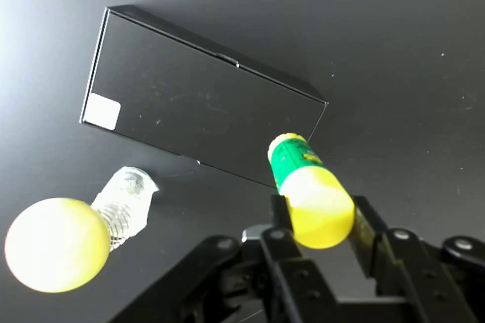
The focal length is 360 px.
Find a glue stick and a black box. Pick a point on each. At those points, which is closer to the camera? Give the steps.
Glue stick: pixel (313, 191), depth ≈ 15.9 cm
Black box: pixel (186, 96), depth ≈ 31.7 cm
Depths: 15.9 < 31.7
Closer to the camera: glue stick
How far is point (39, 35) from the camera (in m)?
0.354
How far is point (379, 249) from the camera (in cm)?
13.2
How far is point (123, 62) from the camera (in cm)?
30.0
